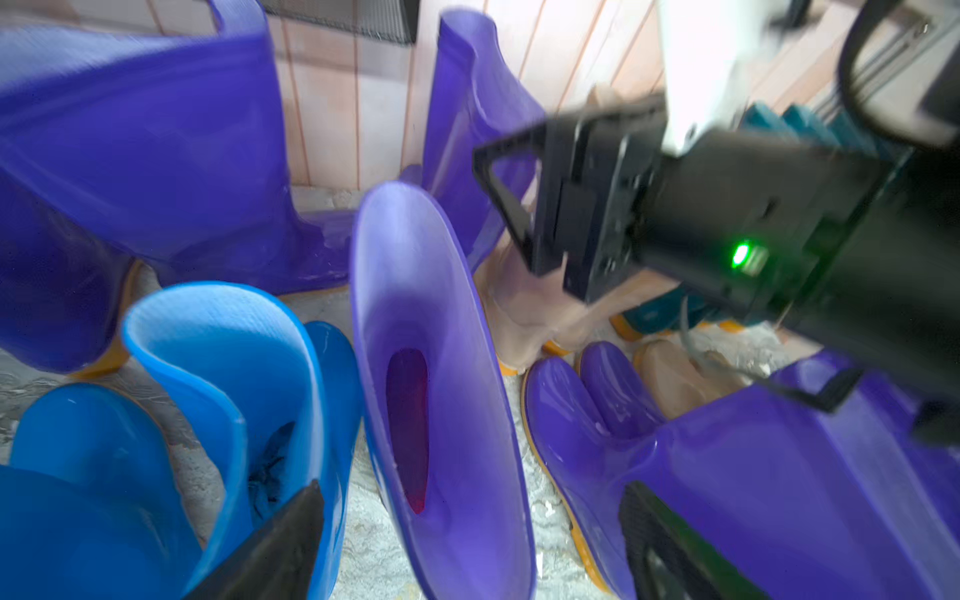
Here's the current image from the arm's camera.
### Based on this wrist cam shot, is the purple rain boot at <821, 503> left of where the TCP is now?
No.

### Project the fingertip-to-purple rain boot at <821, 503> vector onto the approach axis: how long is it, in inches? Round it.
Close to 2 in.

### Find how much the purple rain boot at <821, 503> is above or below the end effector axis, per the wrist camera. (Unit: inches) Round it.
It's 3 in down.

